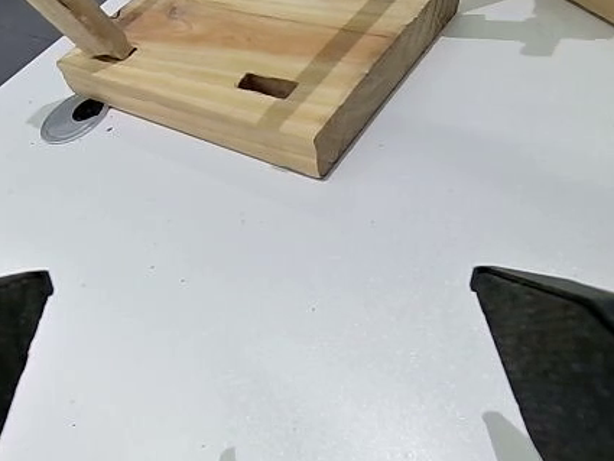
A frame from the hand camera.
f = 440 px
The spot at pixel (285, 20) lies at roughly 28.1 cm from the camera.
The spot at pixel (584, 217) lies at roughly 17.4 cm from the camera.
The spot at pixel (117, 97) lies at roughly 30.5 cm from the camera.
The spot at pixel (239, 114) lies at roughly 23.5 cm from the camera.
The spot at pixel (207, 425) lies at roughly 16.0 cm from the camera.
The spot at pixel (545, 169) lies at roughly 19.4 cm from the camera.
